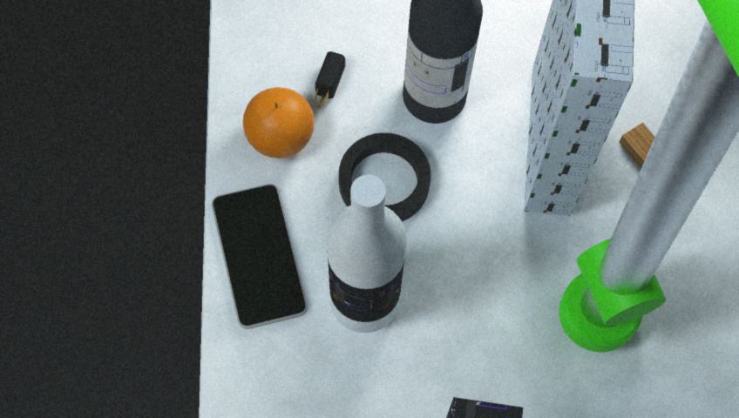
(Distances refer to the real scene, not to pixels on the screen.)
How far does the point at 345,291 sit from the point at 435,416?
0.18 metres

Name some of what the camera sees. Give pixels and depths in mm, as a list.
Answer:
- box (575, 97): 1042 mm
- phone (259, 256): 1264 mm

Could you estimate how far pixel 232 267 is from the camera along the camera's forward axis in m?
1.26

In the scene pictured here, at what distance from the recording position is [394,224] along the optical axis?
1.06 meters

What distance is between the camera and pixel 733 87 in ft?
2.30

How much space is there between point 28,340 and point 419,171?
3.712 feet

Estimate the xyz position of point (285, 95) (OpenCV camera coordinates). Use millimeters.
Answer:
(-94, -127, 1270)

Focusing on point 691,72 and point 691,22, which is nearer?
point 691,72

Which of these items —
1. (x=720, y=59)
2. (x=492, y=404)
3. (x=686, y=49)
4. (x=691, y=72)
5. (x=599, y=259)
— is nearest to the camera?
(x=720, y=59)

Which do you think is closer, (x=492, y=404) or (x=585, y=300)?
(x=492, y=404)

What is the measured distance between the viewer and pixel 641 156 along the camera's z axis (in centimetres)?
130.7

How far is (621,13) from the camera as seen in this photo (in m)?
1.03

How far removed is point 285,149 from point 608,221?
14.75 inches

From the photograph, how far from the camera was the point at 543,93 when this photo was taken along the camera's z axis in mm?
1226

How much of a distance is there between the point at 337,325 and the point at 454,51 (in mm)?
320

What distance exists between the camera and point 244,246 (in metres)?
1.27

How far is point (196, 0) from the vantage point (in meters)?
2.42

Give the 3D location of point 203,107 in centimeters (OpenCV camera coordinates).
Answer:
(-33.9, -20.7, 232.6)
